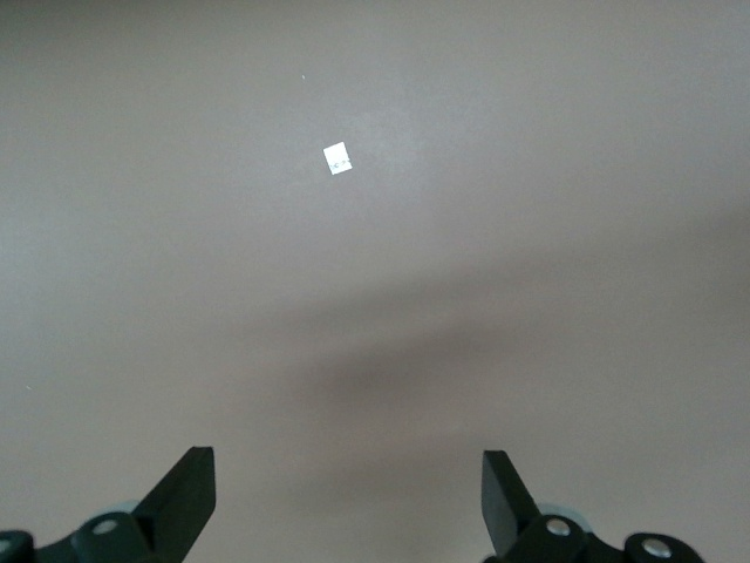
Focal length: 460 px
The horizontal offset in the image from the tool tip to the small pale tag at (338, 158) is 3.5 cm to the left.
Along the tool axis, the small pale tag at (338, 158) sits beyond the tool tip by 34.9 cm.
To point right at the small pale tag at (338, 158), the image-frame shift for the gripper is up.
